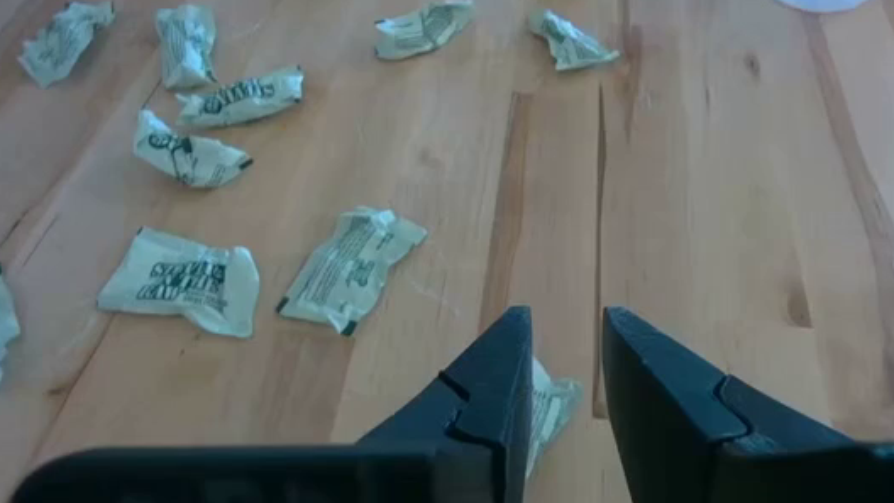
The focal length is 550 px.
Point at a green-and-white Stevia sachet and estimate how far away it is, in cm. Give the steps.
Location: (49, 56)
Endpoints: (28, 74), (109, 2)
Span in the image = √((109 − 28)² + (74 − 2)²) = 108 px
Real span ≈ 5.3 cm
Distance from the camera = focal length × real span / span in the image = 550 × 5.3 / 108 = 27.0 cm
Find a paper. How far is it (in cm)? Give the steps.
Location: (336, 288)
Endpoints: (313, 320), (392, 212)
Span in the image = √((392 − 313)² + (320 − 212)²) = 134 px
Real span ≈ 5.3 cm
Distance from the camera = focal length × real span / span in the image = 550 × 5.3 / 134 = 21.8 cm
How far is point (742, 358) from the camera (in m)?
0.209
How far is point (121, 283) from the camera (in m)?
0.202
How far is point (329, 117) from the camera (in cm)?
25.4
